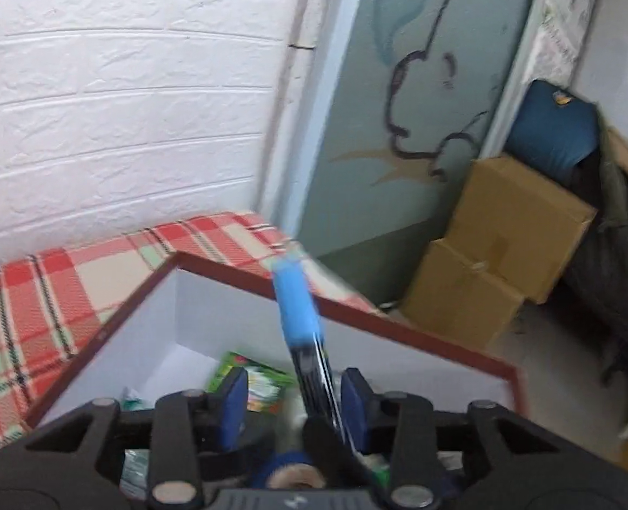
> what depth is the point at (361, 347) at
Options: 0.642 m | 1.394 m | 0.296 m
0.296 m
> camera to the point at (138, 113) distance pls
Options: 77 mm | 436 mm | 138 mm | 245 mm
436 mm
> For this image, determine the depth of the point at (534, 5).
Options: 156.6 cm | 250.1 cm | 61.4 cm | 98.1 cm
98.1 cm
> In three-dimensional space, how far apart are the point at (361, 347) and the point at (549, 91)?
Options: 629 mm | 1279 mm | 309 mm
1279 mm
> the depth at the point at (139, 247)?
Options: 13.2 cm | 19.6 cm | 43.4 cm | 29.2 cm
43.4 cm
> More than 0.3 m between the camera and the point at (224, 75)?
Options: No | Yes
Yes
